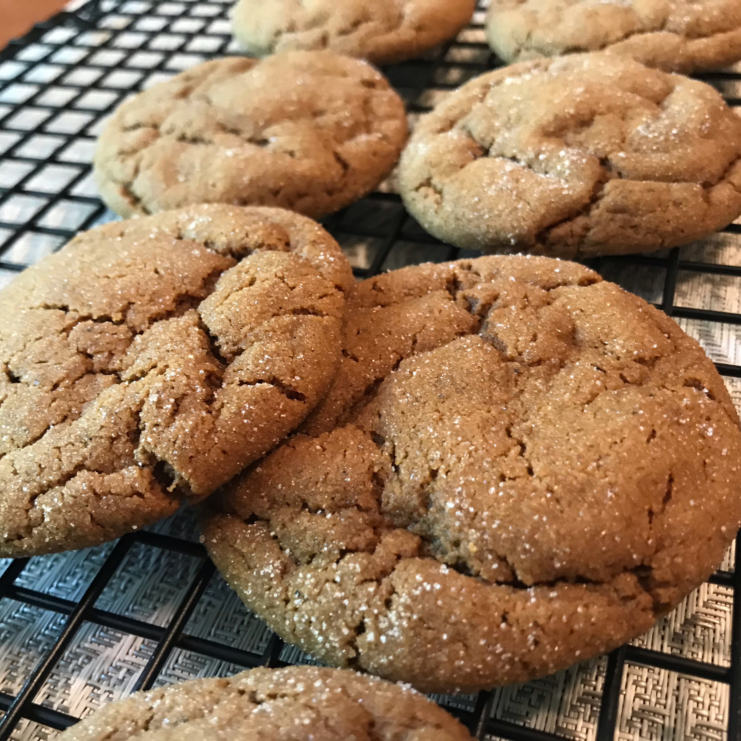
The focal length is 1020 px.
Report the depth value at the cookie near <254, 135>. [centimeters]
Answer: 24 centimeters.
